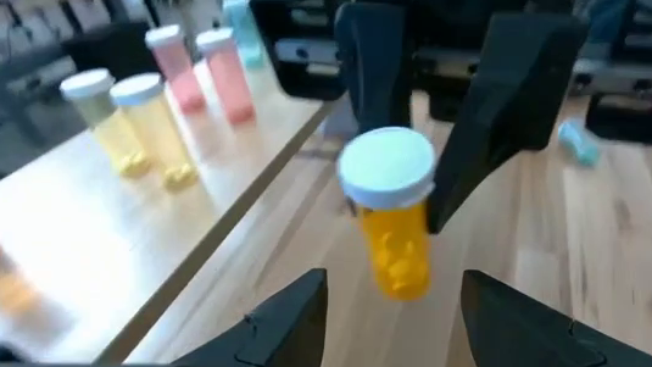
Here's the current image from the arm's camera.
Input: In the camera image, the white-capped translucent orange bottle at 137,94 is present on which side of the white cap at 389,156: right or left?
Output: left
Input: Seen by the camera, which item is not farther right, the pink bottle at 163,38 or the white cap at 389,156?
Output: the pink bottle
Input: Plotting raw top-origin pixel (x, y) centers on a standard y-up chart, which point sits nearer the chart's bottom, the white cap at 389,156 or the pink bottle at 163,38?
Output: the pink bottle
Input: Compared with the white-capped translucent orange bottle at 137,94, does the pink bottle at 163,38 have more room between it and the photo's bottom edge?
Output: yes
Input: If you crop this photo a little at a time from the top edge, which of the white cap at 389,156 or the white-capped translucent orange bottle at 137,94 gets cut off first?
Output: the white-capped translucent orange bottle
Input: Would the white cap at 389,156 need a longer hook than the pink bottle at 163,38 to pull it in to the camera?
Output: no
